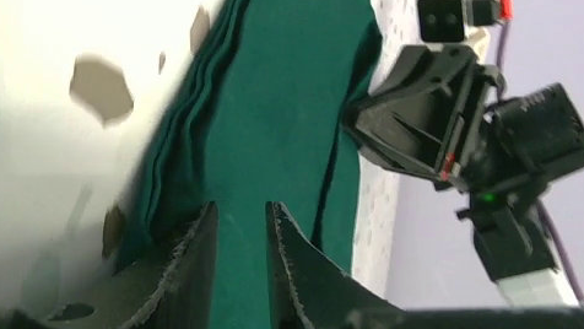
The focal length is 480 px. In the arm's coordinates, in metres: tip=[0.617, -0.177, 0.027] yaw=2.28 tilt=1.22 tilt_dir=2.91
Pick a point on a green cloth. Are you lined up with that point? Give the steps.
Green cloth: pixel (252, 135)
Spot straight below the gripper: (215, 200)
Error right in the image ≈ 0.027 m
Error up in the image ≈ 0.013 m
Image right, in the arm's axes = (cos(yaw), sin(yaw)) = (cos(2.28), sin(2.28)) = (-0.651, 0.759)
Image up, in the arm's axes = (-sin(yaw), cos(yaw)) = (-0.759, -0.651)
Move = error right × image right + error up × image up = 0.027 × (-0.651, 0.759) + 0.013 × (-0.759, -0.651) = (-0.027, 0.012) m
Goal = tip + move = (0.617, -0.177) + (-0.027, 0.012) = (0.590, -0.165) m
Length of the move = √((-0.027)² + 0.012²) = 0.030 m
Lined up (within 0.02 m)? 0.030 ≥ 0.02, so no
